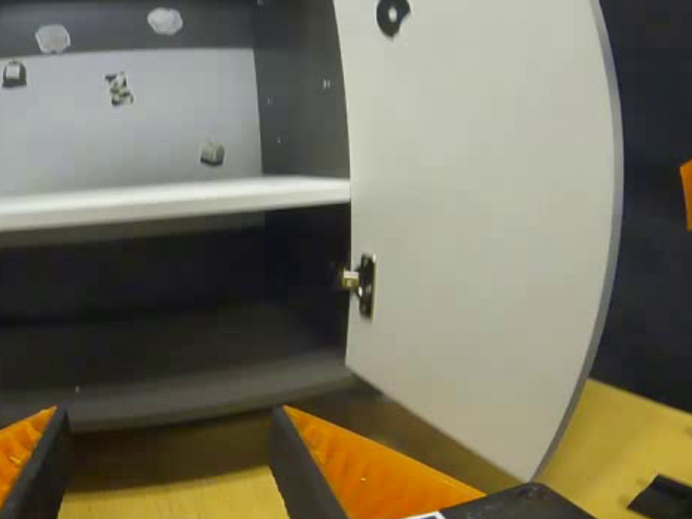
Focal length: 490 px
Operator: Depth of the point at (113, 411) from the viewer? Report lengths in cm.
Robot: roughly 36 centimetres
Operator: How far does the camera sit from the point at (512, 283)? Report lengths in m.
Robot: roughly 0.29 metres
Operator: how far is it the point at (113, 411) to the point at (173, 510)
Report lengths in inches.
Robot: roughly 6 inches
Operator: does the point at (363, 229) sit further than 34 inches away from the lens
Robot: no
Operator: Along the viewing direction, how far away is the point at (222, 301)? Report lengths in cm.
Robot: roughly 63 centimetres
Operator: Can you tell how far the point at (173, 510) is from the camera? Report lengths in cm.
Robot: roughly 39 centimetres
